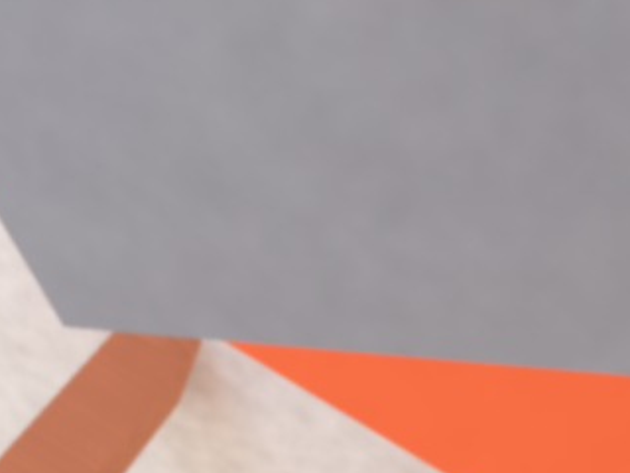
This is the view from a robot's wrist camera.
**Would you say the spot at (357, 48) or the spot at (46, 123) is farther from the camera?
A: the spot at (46, 123)
B: the spot at (357, 48)**
A

**Would you say the spot at (327, 375) or the spot at (416, 34) is farther from the camera?
A: the spot at (327, 375)
B: the spot at (416, 34)**
A

**Would you say the spot at (199, 381) or the spot at (377, 99) is farther from the camera?
A: the spot at (377, 99)
B: the spot at (199, 381)**
B

**how far apart the spot at (199, 381) and the spot at (416, 34)
A: 67.4 inches
B: 40.1 inches
C: 191.1 inches
D: 113.5 inches**
A

**What is the distance between the spot at (327, 375) and the spot at (377, 99), measured point to point?
A: 29.2 inches
B: 7.7 inches
C: 15.0 inches
D: 4.0 inches**
B

**Find the depth of the spot at (247, 95).
A: 12.2 inches
B: 17.2 inches**
B

